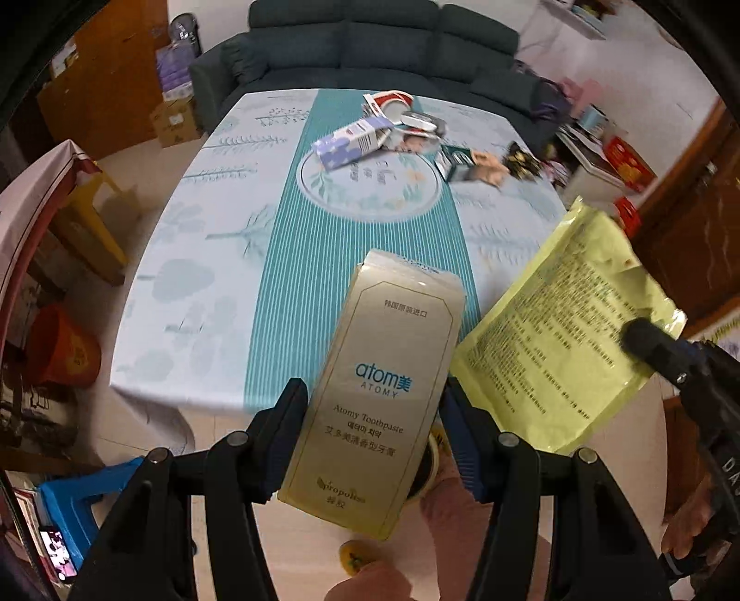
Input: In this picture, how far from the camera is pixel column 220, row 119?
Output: 101.8 cm
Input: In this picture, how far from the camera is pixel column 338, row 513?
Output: 9.0 cm
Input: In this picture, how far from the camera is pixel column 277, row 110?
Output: 43.5 cm
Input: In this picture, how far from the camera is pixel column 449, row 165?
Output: 35.1 cm
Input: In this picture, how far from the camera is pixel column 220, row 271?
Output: 27.2 cm
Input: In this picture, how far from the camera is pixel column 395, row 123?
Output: 43.1 cm
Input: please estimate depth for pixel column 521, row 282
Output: 14.3 cm
